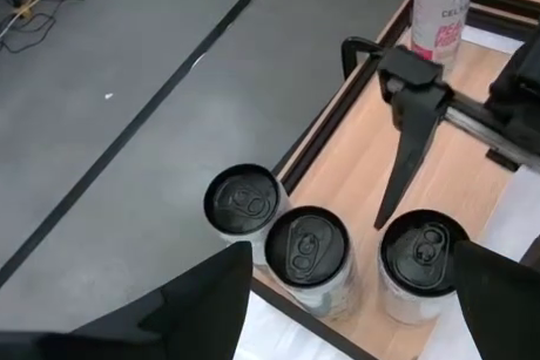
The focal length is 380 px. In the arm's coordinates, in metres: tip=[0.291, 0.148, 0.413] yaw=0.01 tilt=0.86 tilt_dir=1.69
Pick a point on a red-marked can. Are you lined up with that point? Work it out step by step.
Red-marked can: pixel (441, 9)
Where the gripper would land, going straight down: (367, 349)
Error right in the picture ≈ 0.099 m
Error up in the picture ≈ 0.309 m
Picture right, in the arm's axes = (cos(yaw), sin(yaw)) = (cos(0.01), sin(0.01)) = (1.000, 0.010)
Picture up, in the arm's axes = (-sin(yaw), cos(yaw)) = (-0.010, 1.000)
Move = error right · picture right + error up · picture up = 0.099 · (1.000, 0.010) + 0.309 · (-0.010, 1.000) = (0.096, 0.310) m
Target = tip + move = (0.291, 0.148) + (0.096, 0.310) = (0.387, 0.458) m
Length of the move = √(0.096² + 0.310²) = 0.325 m
Lined up (within 0.02 m)? 0.325 ≥ 0.02, so no
